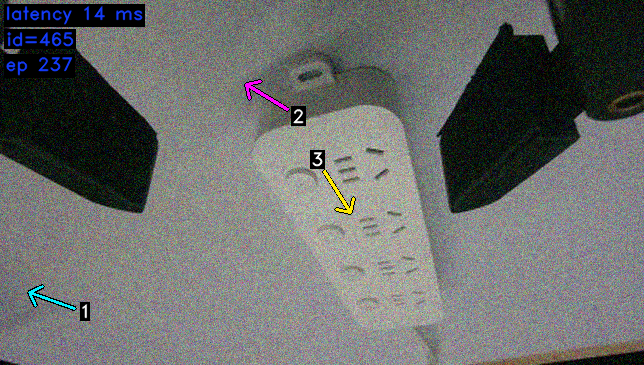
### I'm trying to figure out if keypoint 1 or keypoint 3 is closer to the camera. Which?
keypoint 3

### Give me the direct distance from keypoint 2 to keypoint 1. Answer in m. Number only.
0.344

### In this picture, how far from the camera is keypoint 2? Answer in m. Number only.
0.160

